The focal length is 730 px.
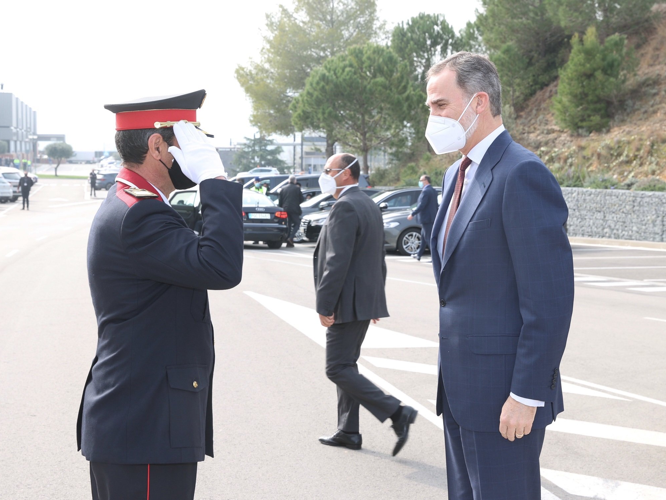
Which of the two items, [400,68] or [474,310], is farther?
[400,68]

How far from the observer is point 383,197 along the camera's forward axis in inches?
806

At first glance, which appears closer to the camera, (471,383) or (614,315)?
(471,383)

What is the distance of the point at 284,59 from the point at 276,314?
44738 millimetres

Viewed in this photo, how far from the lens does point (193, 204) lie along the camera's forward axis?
65.1ft

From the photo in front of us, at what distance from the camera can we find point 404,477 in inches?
178

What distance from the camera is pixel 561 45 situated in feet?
132

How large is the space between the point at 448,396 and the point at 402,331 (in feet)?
20.1

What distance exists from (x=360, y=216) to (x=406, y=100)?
117 ft

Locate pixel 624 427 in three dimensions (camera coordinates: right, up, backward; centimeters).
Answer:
(220, -134, -549)

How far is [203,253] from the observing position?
225cm

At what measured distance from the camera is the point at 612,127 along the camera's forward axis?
33.3m

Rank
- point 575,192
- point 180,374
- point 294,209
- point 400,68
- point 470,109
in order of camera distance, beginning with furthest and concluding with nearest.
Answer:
point 400,68 > point 575,192 > point 294,209 > point 470,109 > point 180,374

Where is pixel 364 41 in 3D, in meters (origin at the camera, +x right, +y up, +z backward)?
(2.24, 15.04, -52.70)

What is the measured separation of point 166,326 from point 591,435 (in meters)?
4.00

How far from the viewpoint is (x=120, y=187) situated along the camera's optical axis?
8.02 feet

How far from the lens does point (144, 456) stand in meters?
2.28

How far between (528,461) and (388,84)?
1502 inches

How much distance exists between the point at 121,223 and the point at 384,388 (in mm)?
4416

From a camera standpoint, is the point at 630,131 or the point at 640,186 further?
the point at 630,131

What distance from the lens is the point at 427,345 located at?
8.15 meters

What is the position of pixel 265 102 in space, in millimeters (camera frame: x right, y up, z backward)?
(-4881, 10688, -52847)

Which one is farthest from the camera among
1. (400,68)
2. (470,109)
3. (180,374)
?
(400,68)
